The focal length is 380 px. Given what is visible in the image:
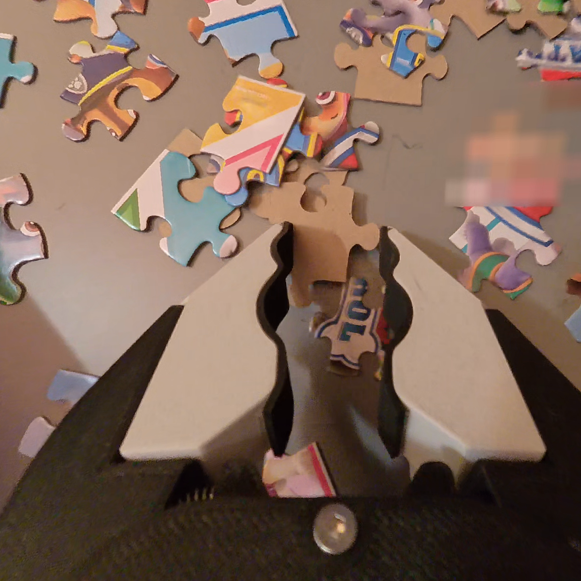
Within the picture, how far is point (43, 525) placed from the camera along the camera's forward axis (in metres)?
0.06

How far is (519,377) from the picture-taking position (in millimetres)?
71

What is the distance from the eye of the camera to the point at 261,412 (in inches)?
2.84

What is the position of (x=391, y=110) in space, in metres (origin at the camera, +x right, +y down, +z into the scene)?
(0.047, -0.081, 0.160)

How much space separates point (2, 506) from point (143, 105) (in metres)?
0.17

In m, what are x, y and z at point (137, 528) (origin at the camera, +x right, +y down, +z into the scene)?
(-0.020, 0.033, 0.059)

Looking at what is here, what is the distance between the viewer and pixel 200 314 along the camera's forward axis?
0.10 metres

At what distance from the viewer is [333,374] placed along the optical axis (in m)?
0.16

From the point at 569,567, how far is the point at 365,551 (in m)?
0.03

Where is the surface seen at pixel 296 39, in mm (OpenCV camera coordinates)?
(5, -115, 166)

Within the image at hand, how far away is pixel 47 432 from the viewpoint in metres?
0.16

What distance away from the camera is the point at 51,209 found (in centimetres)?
17.2

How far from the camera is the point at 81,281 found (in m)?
0.17

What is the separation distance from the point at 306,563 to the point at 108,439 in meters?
0.04

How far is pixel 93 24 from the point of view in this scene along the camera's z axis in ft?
0.57
